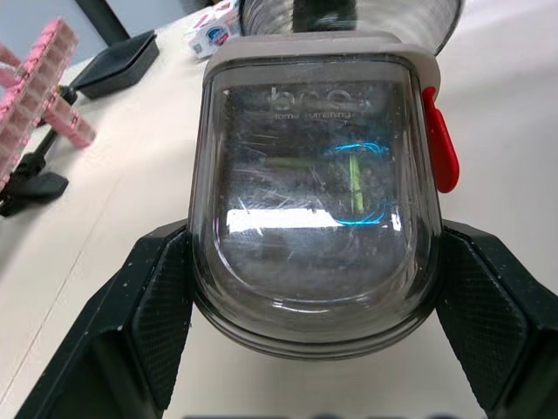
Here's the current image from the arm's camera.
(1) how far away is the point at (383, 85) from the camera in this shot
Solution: 9.2 centimetres
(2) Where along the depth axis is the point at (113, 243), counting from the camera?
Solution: 23.5 centimetres
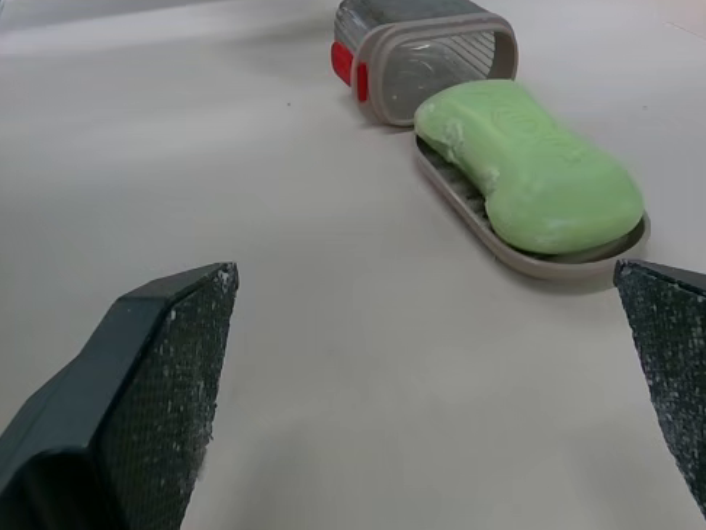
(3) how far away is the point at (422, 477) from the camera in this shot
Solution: 12.0 centimetres
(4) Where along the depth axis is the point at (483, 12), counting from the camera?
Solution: 22.3 centimetres
